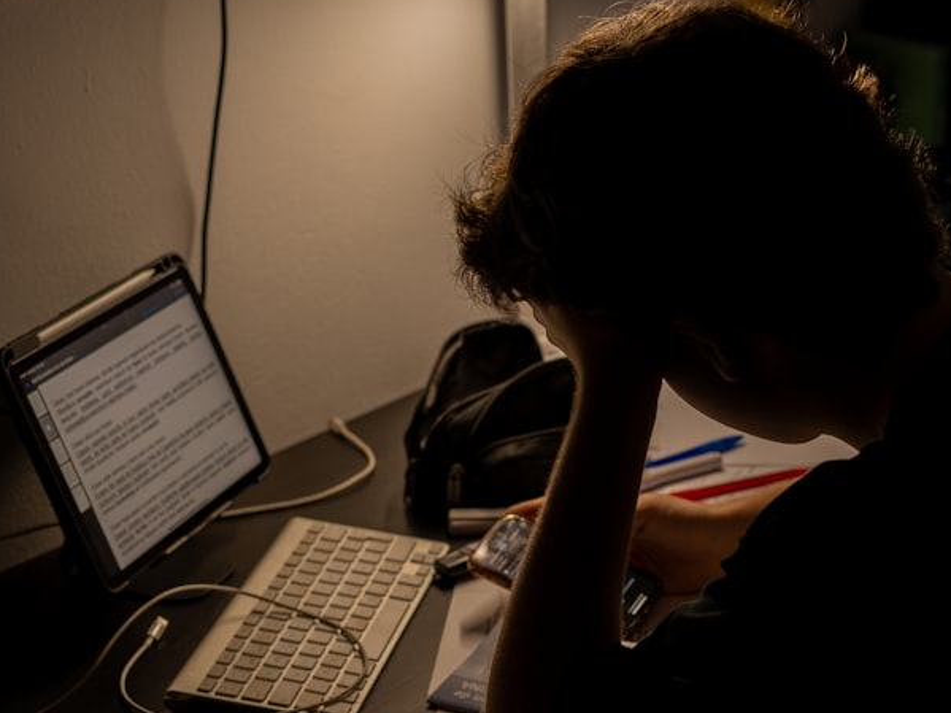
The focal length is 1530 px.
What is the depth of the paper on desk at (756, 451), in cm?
162.9
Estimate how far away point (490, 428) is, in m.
1.525
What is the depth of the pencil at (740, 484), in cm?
152.5
